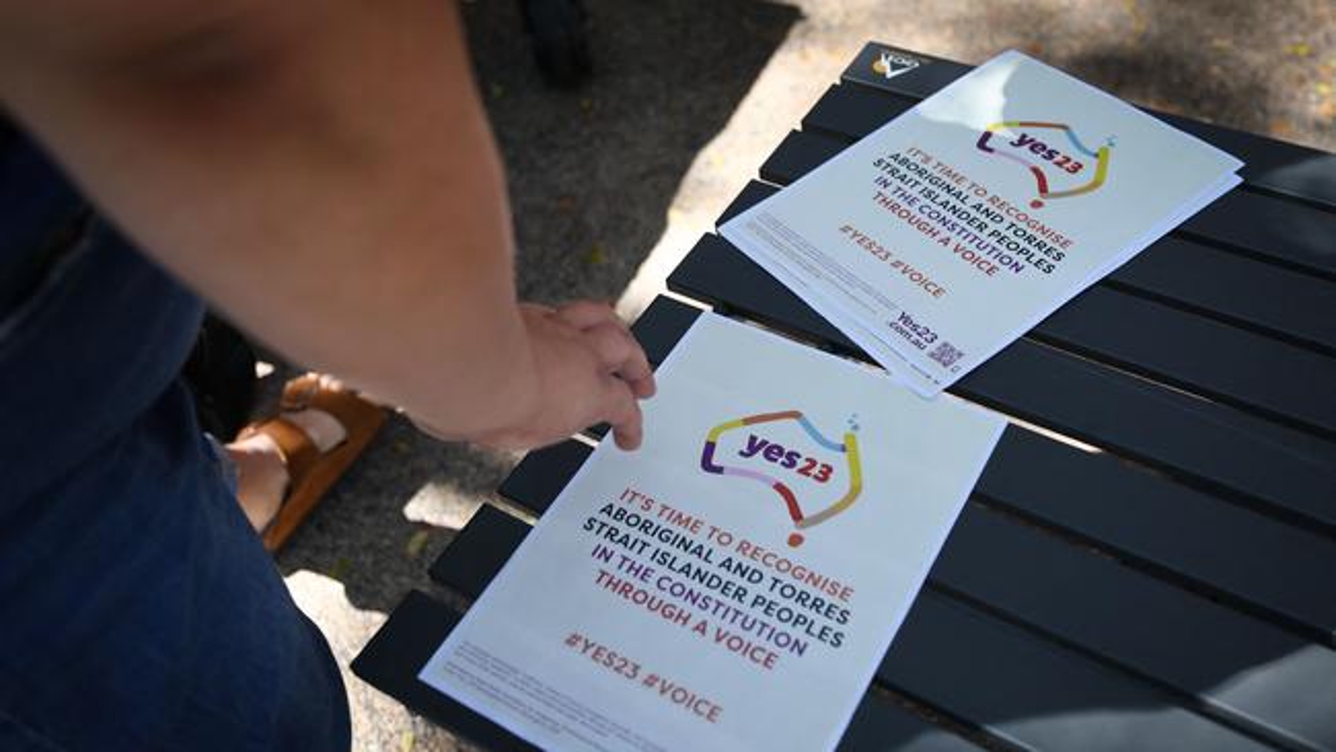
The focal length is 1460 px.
<question>What's the depth to the white flyer at 979,216? (in centimetres) Reply in plain English.</question>
<answer>Roughly 104.5 cm.</answer>
<question>How much distance separates the camera from the surface at 960,23? (in centimetres) Reply in plain English.</question>
<answer>Around 200.8 cm.</answer>
<question>distance from camera to the surface at 944,208? (in centimetres) Reply in plain English.</question>
<answer>It's about 105.5 cm away.</answer>
<question>Q: distance between the white flyer at 979,216 and the sandal at 305,450? (in centimetres) Reply in plain English.</question>
<answer>Roughly 78.3 cm.</answer>
<question>I'm wondering how far the surface at 817,475 is from the surface at 960,23. (in centimetres) Reply in plain English.</question>
<answer>The distance is about 125.0 cm.</answer>
<question>what's the real distance the surface at 171,27 to the surface at 944,208
(in centimetres) Reply in plain English.</question>
<answer>About 64.8 cm, straight-line.</answer>
<question>closer to camera: the sandal at 305,450 or the surface at 171,27? Reply in plain English.</question>
<answer>The nearer one is the surface at 171,27.</answer>
<question>So how far away from us is the surface at 817,475 in this picture? (in centimetres) Reply in plain English.</question>
<answer>Roughly 92.7 cm from the viewpoint.</answer>
